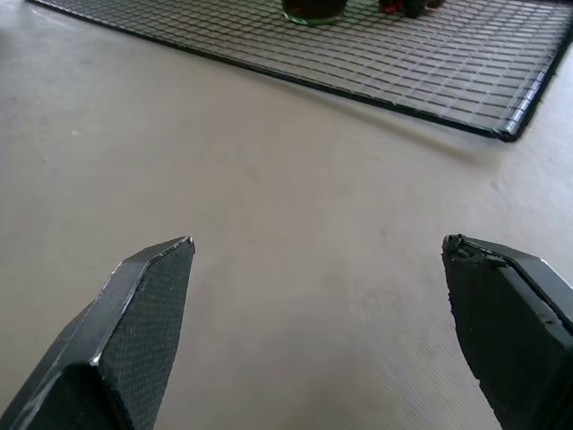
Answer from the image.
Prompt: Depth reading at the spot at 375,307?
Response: About 11.4 centimetres.

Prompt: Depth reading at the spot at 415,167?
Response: About 16.1 centimetres.

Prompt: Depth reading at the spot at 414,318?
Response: About 10.9 centimetres.

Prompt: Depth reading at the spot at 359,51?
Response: About 25.2 centimetres.

